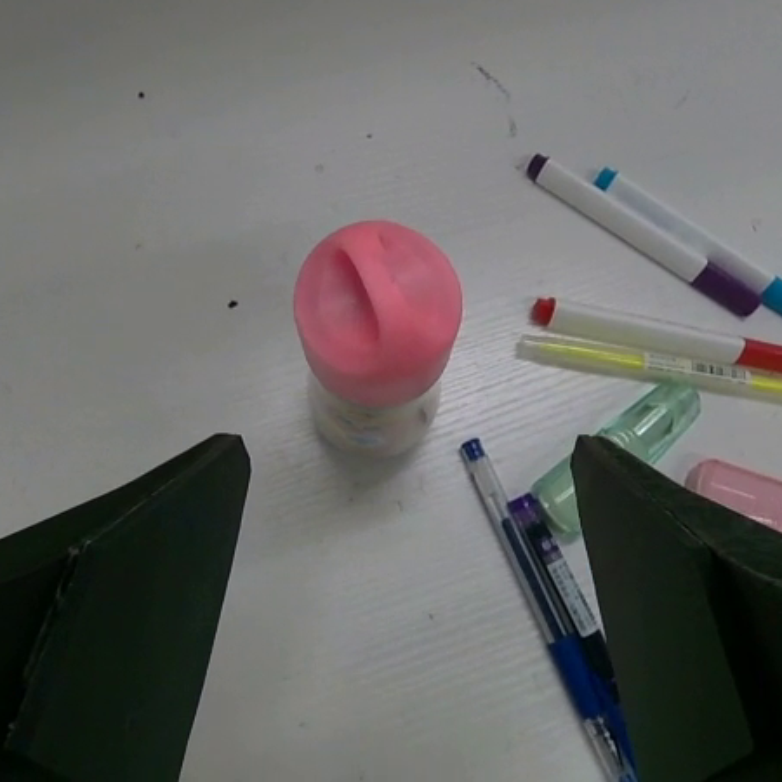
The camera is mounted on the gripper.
After turning this image 90 degrees to the left, is the yellow pen at pixel [577, 355] in the bottom or top half? Top
Swinging the camera right or left: which one points it more away from the yellow pen at pixel [577, 355]? Left
Nudging the red-capped marker at pixel [565, 317] sideways with fingers on its left side in the camera's view: toward the gripper or away from the gripper? Away from the gripper
Starting from the middle of the photo, should the arm slide left or right to avoid the blue pen at pixel [565, 652]? Left
